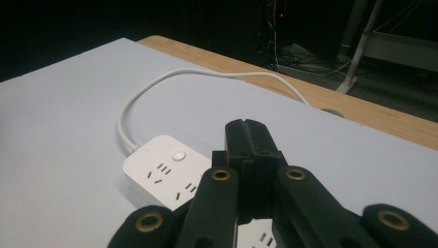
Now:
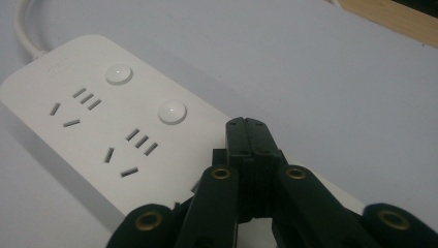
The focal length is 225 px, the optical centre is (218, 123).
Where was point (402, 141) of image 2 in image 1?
[347, 186]
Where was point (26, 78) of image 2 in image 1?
[134, 159]
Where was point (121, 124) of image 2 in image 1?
[182, 181]
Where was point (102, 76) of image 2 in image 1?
[170, 157]
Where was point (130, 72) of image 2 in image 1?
[184, 154]
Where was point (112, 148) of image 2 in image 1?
[179, 192]
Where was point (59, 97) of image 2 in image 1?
[150, 169]
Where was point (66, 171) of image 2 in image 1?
hidden
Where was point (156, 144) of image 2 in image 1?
hidden
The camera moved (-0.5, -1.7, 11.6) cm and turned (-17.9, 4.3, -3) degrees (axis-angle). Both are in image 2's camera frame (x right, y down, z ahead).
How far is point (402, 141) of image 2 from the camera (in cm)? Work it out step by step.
Match in image 1: (347, 186)
Lens distortion: small
Without the rotation = (347, 186) rotated by (17.9, -4.3, 3) degrees = (319, 119)
Disparity in x = 319 - 402 = -83 px
Pixels from centre = 319 - 218 = 101 px
Depth = (focal length * move right - pixels from centre * move ahead) / disparity = (225 * (-0.5) - 101 * 11.6) / (-83) = (-112.5 - 1171.6) / (-83) = -1284.1 / (-83) = 15.5 cm
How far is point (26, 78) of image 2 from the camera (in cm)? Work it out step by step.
Match in image 1: (134, 159)
Lens distortion: small
Without the rotation = (134, 159) rotated by (17.9, -4.3, 3) degrees = (114, 83)
Disparity in x = 114 - 26 = 88 px
Pixels from centre = 114 - 218 = -104 px
Depth = (focal length * move right - pixels from centre * move ahead) / disparity = (225 * (-0.5) - (-104) * 11.6) / 88 = (-112.5 - (-1206.4)) / 88 = 1093.9 / 88 = 12.4 cm
